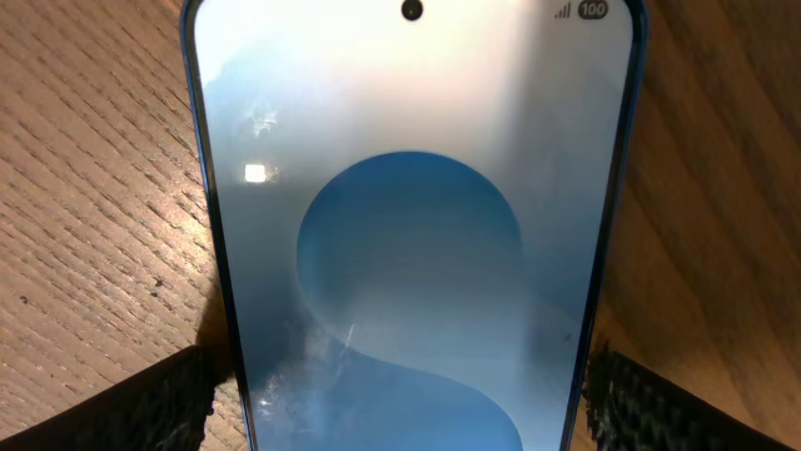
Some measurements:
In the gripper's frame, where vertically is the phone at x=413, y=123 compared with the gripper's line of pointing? 5.8 cm up in the tool frame.
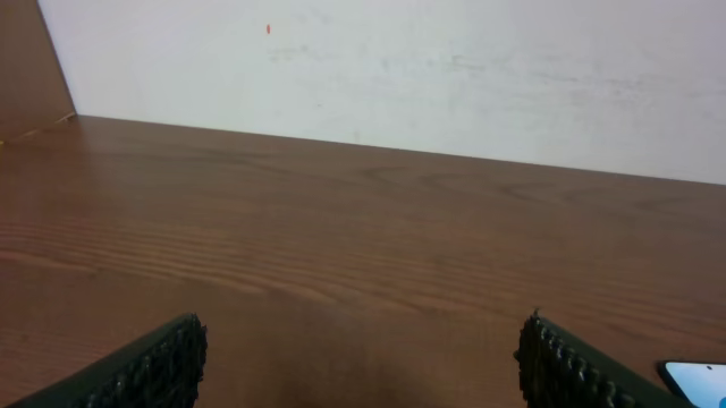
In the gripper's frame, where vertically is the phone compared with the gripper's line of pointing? 16.4 cm down in the tool frame.
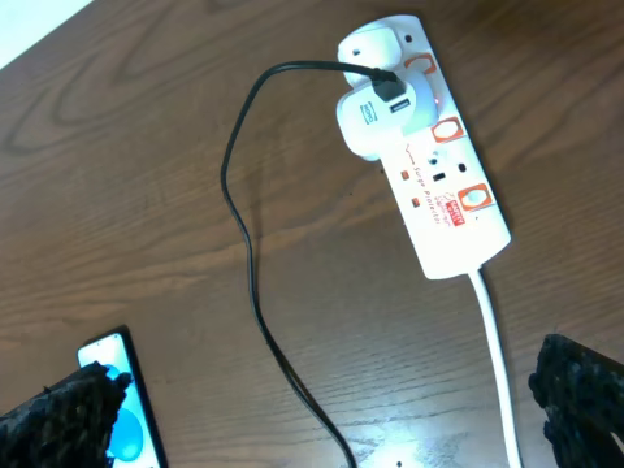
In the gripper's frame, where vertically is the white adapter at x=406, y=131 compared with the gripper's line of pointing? 1.3 cm up in the tool frame.
